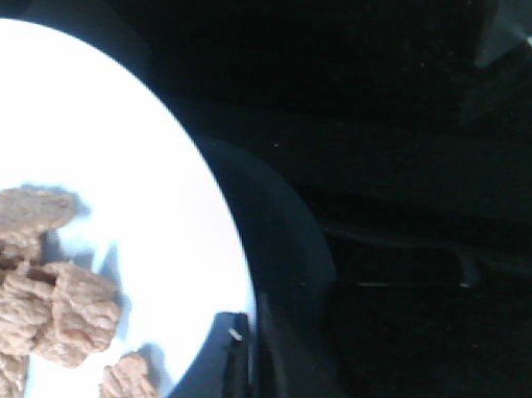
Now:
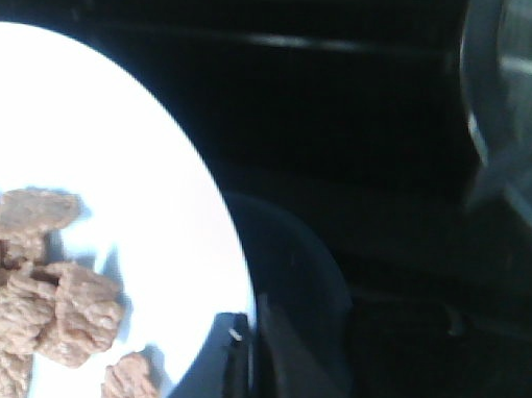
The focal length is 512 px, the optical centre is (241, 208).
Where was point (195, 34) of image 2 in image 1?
out of view
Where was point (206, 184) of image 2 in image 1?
moved
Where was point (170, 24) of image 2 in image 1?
out of view
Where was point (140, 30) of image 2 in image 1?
out of view
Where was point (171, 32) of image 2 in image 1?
out of view
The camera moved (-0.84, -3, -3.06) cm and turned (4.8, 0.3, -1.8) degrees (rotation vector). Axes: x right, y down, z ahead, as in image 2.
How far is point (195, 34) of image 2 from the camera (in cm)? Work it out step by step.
Same point in image 1: out of view, so can't triangulate
Depth by eye ~ 24.9 cm
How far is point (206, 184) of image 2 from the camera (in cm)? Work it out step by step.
Same point in image 1: it moved, so can't triangulate
Depth by eye ~ 12.5 cm
